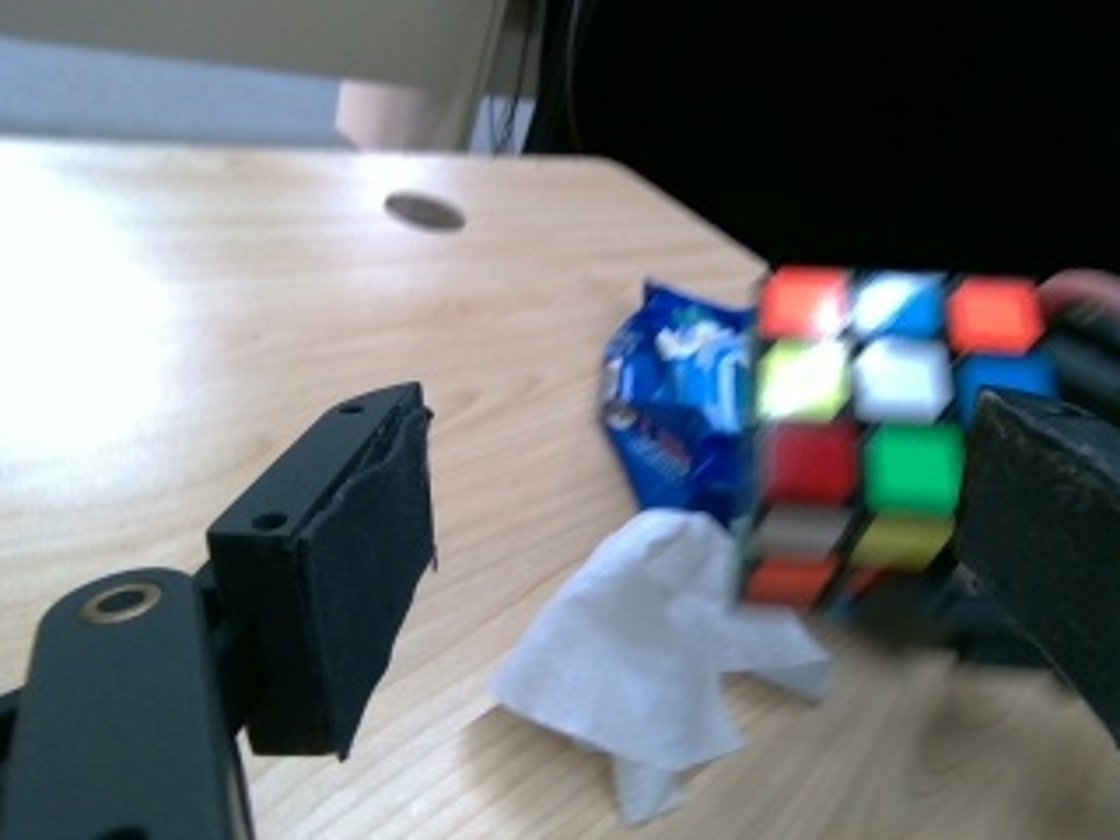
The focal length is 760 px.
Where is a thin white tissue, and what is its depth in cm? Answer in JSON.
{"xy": [642, 631], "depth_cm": 23.3}
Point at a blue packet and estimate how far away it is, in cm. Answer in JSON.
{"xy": [677, 376], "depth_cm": 34.2}
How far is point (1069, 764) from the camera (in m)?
0.277
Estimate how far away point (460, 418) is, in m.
0.316
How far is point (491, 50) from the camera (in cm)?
177.0
